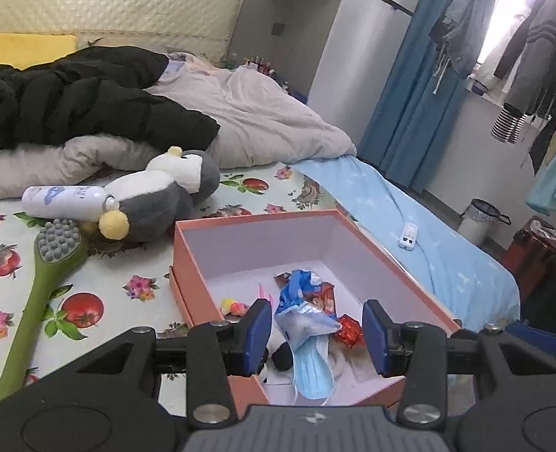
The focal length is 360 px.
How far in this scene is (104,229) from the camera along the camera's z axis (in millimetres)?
521

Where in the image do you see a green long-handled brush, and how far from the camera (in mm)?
[40,293], 442 mm

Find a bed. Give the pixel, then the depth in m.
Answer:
[128, 269], 0.571 m

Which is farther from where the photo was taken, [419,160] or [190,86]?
[419,160]

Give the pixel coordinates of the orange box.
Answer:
(197,288)

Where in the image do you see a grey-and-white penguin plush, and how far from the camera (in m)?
[162, 202], 0.591 m

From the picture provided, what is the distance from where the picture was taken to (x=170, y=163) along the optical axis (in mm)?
676

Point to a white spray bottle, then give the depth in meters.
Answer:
[64,201], 0.534 meters

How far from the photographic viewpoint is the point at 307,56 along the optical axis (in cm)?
213.0

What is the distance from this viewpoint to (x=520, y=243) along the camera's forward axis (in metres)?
1.588

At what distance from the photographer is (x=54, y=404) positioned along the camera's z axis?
0.185 ft

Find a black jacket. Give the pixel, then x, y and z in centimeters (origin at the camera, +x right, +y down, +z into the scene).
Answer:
(71, 107), at (-48.3, -26.8, 69.0)

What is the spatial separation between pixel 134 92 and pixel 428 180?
236.5cm

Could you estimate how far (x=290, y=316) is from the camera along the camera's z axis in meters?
0.484

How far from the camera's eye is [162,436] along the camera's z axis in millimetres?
53

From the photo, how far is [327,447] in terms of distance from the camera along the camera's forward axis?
5.1 centimetres

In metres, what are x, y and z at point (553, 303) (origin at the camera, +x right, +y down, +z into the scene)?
(1.384, 0.401, 1.382)

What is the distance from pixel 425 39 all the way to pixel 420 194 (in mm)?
1212

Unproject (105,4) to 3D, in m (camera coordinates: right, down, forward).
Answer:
(-0.968, -1.176, 1.487)

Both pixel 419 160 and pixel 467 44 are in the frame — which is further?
pixel 419 160

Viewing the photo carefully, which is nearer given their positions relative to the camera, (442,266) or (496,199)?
(442,266)

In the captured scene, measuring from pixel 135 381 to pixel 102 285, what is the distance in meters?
0.523

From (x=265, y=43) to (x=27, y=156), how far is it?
1.980m
